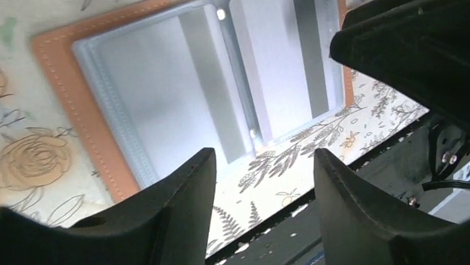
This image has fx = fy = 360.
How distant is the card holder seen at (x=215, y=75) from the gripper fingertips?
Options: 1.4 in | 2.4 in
2.4 in
